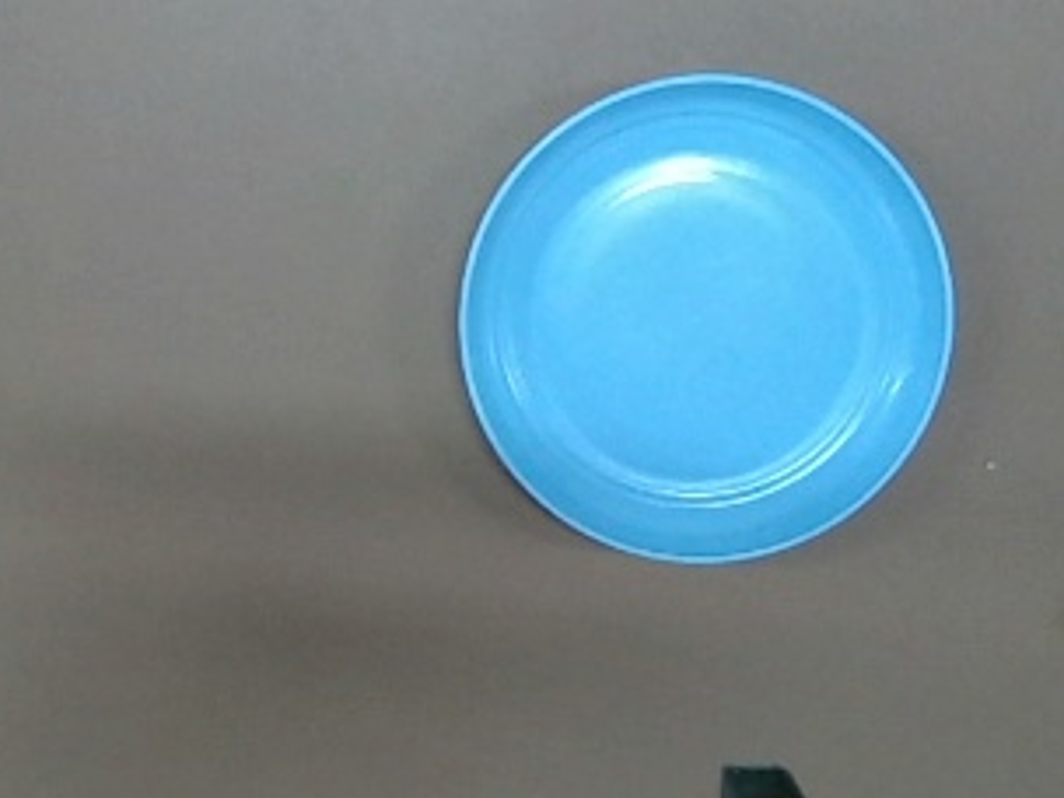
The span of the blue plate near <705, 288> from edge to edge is 19.6 centimeters.
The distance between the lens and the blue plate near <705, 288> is 55.9 centimeters.
